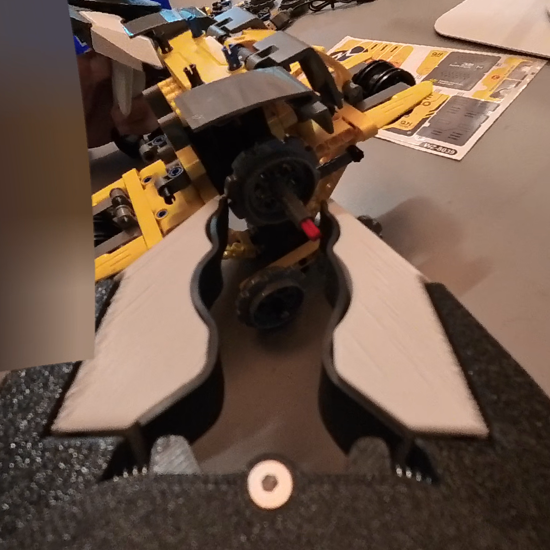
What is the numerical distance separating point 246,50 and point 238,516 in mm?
158

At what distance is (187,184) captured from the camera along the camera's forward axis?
0.155m

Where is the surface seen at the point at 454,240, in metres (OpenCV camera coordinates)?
(0.100, -0.021, 0.212)

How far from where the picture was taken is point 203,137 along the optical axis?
136 mm

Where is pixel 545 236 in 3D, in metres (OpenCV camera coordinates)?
(0.140, -0.022, 0.198)

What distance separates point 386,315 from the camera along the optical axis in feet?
0.280

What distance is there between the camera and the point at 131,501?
53mm

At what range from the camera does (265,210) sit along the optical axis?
0.134 meters

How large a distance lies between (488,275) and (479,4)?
31.1 centimetres

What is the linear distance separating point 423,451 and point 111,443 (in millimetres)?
49

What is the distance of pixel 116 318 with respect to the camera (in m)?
0.085

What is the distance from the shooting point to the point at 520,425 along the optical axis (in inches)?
2.59

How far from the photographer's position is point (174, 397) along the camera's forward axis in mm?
69

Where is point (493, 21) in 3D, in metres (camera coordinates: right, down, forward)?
(0.193, -0.225, 0.318)

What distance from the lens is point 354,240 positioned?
0.358ft
